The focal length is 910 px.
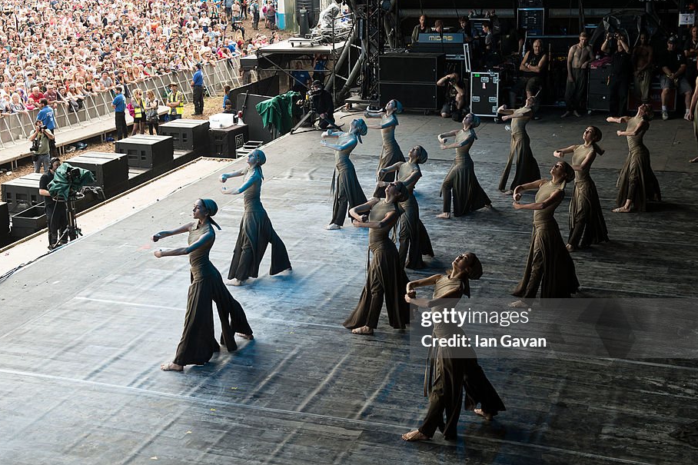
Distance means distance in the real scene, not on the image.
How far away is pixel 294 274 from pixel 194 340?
9.82 feet

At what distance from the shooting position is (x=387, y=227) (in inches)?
390

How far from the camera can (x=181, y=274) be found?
12191 mm

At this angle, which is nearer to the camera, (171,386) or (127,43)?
(171,386)

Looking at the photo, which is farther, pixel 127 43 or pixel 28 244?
pixel 127 43

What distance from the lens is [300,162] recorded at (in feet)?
60.1

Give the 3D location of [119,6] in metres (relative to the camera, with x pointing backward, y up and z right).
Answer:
(-38.79, 9.69, -9.84)

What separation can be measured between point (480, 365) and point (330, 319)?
6.68 ft

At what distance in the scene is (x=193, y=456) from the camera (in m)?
7.77

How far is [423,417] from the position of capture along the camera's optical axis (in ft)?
27.4

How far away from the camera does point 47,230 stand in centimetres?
1861

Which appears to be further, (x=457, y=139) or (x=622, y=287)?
(x=457, y=139)

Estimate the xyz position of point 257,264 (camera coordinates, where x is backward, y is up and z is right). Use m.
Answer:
(-11.83, -0.42, -1.20)

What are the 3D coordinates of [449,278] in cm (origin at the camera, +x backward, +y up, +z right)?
(-789, -40, 87)

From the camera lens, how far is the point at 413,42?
2377 cm

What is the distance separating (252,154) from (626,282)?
16.5 feet

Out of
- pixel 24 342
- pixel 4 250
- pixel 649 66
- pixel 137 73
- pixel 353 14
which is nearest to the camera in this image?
pixel 24 342

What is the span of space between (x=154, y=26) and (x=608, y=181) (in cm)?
2490

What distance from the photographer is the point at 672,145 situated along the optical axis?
1853 centimetres

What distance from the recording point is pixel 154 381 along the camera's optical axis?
9156 mm

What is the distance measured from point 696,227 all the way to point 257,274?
262 inches

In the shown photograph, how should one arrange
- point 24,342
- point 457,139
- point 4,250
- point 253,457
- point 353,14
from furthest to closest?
point 353,14 > point 4,250 > point 457,139 > point 24,342 > point 253,457

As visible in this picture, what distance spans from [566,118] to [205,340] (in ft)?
47.5
